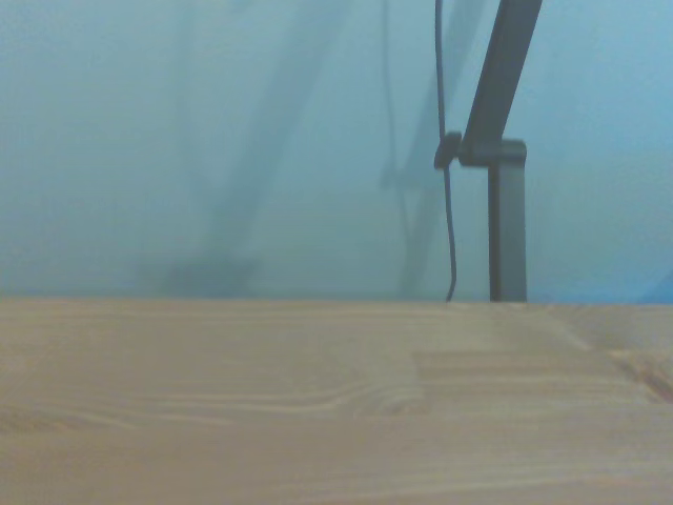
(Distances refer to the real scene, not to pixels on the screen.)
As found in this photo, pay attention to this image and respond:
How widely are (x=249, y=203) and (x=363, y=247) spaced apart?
0.547 ft

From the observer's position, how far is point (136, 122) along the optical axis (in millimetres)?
677

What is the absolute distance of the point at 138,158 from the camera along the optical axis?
70.4 cm

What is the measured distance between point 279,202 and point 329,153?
0.287ft

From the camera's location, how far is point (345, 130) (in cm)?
72.7

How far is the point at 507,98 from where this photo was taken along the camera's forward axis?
54.1 cm

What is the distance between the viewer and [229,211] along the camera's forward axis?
770 millimetres

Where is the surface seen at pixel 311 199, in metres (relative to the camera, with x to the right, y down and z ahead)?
(-0.028, -0.068, 0.779)

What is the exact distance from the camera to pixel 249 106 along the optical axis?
2.257 ft

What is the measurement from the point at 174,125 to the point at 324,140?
0.16 metres

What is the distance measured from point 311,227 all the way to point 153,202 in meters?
0.19

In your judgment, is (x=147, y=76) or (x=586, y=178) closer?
(x=147, y=76)

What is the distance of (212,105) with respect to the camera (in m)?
0.68

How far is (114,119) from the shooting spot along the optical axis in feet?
2.20

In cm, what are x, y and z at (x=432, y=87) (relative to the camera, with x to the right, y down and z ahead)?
(10.7, -18.5, 71.2)

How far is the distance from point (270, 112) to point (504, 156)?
261mm

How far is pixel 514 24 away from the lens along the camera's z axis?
50.7cm

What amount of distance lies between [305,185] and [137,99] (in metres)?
0.21

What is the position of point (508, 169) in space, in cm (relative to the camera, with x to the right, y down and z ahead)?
(15.2, -7.5, 56.8)

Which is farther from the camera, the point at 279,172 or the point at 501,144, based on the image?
the point at 279,172

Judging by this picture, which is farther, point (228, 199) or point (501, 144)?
point (228, 199)
